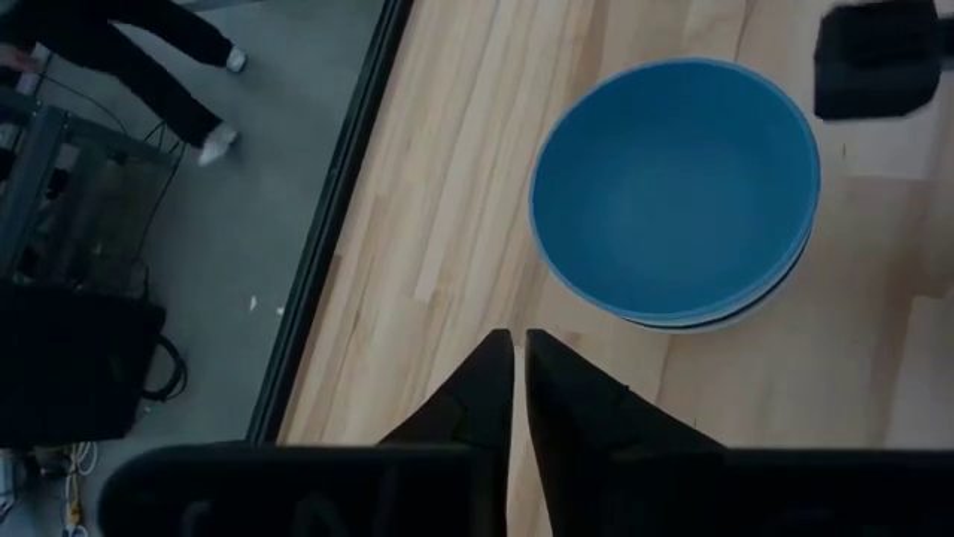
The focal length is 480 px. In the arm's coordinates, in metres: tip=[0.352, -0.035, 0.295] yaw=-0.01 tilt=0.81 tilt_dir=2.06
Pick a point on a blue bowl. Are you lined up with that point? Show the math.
Blue bowl: pixel (677, 176)
Where the gripper would land if lowered vertically: (676, 418)
Error right in the image ≈ 0.031 m
Error up in the image ≈ 0.126 m
Image right, in the arm's axes = (cos(yaw), sin(yaw)) = (cos(-0.01), sin(-0.01)) = (1.000, -0.010)
Image up, in the arm's axes = (-sin(yaw), cos(yaw)) = (0.010, 1.000)
Move = error right · image right + error up · image up = 0.031 · (1.000, -0.010) + 0.126 · (0.010, 1.000) = (0.032, 0.126) m
Goal = tip + move = (0.352, -0.035) + (0.032, 0.126) = (0.384, 0.091) m
Distance to move = √(0.032² + 0.126²) = 0.130 m
Lined up (within 0.02 m)? 0.130 ≥ 0.02, so no
